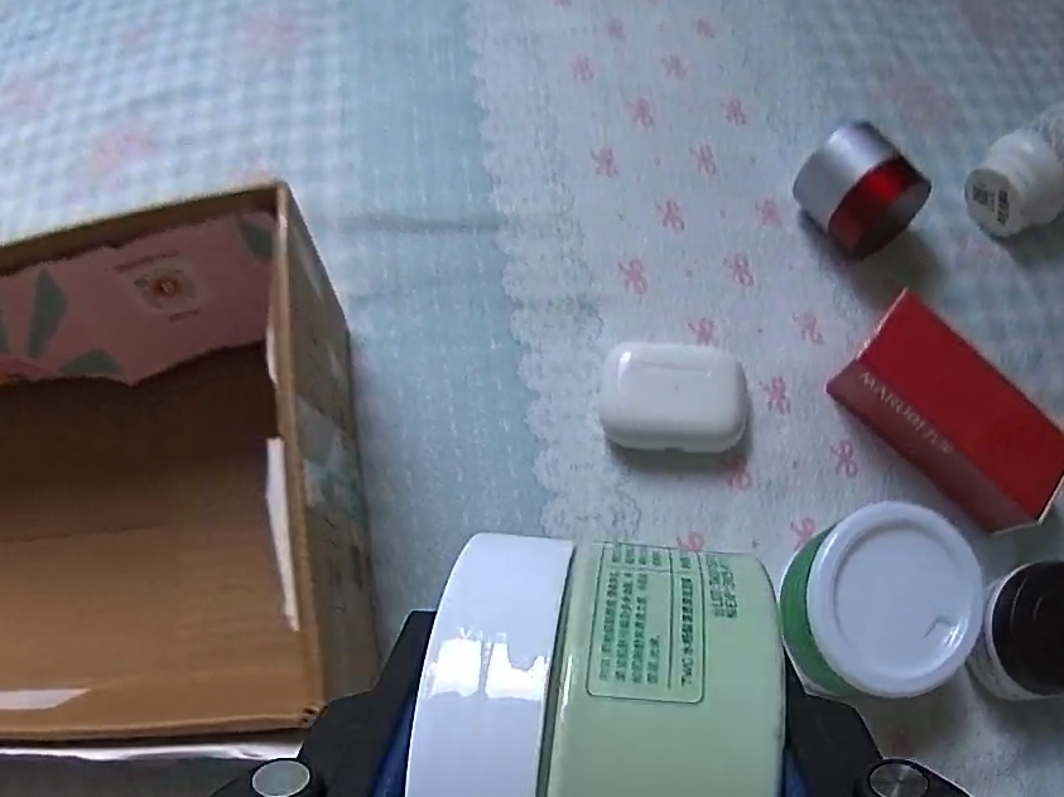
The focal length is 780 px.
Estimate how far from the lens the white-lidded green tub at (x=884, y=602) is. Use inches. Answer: About 9.9 inches
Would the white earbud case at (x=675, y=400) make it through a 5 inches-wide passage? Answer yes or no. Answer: Yes
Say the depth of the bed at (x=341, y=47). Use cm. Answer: About 36.8 centimetres
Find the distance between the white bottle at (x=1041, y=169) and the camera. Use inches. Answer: About 12.7 inches
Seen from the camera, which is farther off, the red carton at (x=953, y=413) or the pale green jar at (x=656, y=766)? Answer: The red carton
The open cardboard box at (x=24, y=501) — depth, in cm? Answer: About 28.3 centimetres
